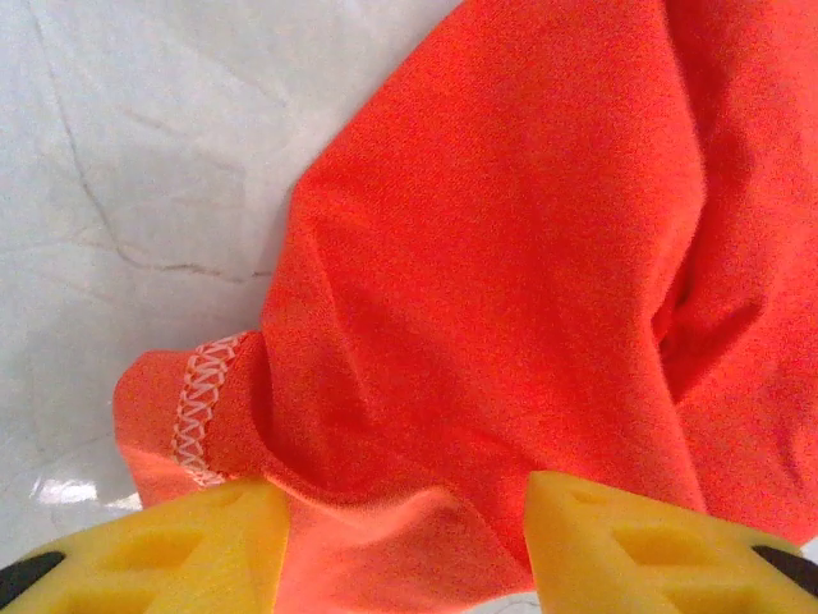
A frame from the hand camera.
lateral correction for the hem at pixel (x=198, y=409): left
